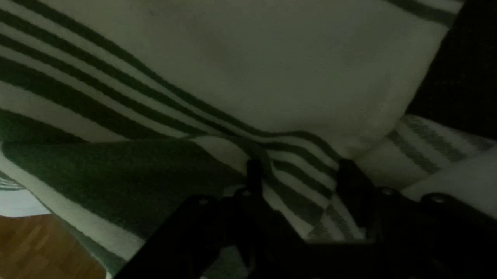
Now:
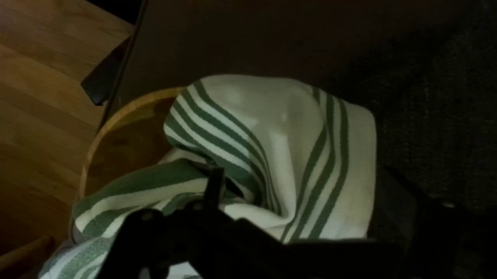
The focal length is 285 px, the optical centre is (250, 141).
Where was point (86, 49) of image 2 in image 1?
out of view
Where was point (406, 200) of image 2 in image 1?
on the gripper
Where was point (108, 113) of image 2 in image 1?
out of view
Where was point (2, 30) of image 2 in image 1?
out of view
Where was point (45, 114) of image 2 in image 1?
out of view
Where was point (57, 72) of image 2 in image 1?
out of view
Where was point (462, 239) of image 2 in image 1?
on the gripper
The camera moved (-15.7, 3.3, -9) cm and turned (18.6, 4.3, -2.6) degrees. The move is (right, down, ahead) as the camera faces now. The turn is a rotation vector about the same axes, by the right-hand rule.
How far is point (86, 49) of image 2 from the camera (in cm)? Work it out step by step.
Same point in image 1: out of view, so can't triangulate
Depth by eye ≈ 89.3 cm
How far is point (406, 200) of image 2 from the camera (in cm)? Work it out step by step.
Same point in image 1: it moves with the camera, so can't triangulate
Depth by eye ≈ 13.2 cm
